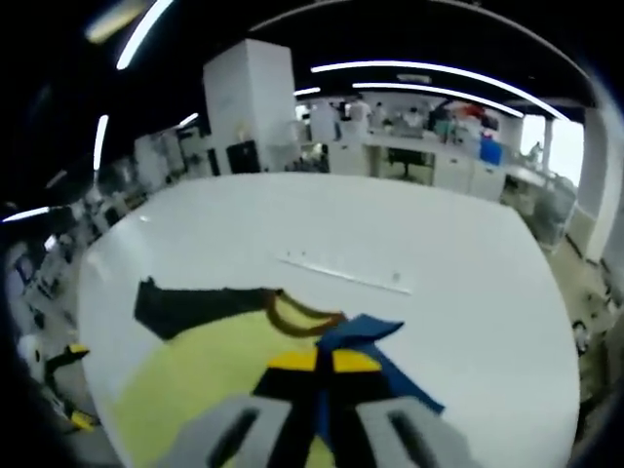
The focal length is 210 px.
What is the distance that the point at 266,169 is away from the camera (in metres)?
2.554

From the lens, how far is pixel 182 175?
4.517 m

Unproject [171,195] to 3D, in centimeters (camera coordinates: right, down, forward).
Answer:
(-106.4, -41.4, 114.4)

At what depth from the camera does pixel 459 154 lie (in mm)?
1640

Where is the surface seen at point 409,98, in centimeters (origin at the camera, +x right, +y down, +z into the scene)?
(253.5, -438.7, 419.0)

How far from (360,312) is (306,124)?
2612mm

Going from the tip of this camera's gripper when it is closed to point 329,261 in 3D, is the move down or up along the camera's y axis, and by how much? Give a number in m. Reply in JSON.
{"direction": "up", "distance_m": 0.037}

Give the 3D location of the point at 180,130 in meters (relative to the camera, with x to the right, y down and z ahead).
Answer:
(-3.836, -3.402, 3.925)

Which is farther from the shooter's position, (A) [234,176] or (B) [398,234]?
(A) [234,176]

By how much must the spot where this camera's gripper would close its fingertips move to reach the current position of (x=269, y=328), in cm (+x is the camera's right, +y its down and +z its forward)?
(-8.9, 6.2, 17.1)

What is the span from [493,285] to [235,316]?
508mm

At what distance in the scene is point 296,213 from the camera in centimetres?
62.2

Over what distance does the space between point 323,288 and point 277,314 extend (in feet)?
0.317

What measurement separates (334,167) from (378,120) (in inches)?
138.52

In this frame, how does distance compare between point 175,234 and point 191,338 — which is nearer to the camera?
point 191,338

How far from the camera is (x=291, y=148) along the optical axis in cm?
269.6

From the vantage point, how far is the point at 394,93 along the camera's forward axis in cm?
427.8

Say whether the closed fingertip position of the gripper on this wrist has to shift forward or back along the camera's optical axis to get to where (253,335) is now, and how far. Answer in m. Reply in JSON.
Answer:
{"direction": "forward", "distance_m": 0.161}

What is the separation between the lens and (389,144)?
1930 mm

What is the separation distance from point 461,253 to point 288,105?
124.73 inches

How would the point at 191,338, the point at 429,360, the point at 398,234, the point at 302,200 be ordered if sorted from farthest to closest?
the point at 302,200, the point at 398,234, the point at 191,338, the point at 429,360

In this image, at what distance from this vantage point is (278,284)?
384mm

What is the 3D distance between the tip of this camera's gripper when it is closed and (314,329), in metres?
0.174

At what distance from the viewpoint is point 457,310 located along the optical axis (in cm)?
28.5

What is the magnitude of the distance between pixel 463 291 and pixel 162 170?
6.198 m

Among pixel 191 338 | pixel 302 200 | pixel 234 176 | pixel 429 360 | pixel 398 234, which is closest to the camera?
pixel 429 360
